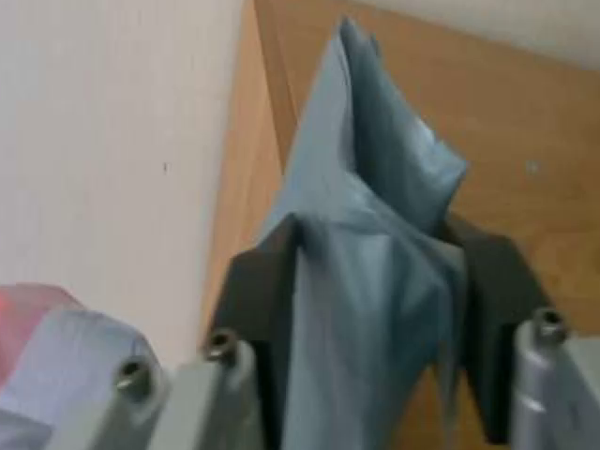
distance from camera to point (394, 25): 35.2 centimetres
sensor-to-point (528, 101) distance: 32.8 centimetres
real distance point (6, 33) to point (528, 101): 38.6 centimetres
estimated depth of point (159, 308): 50.9 centimetres
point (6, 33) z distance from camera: 33.8 centimetres
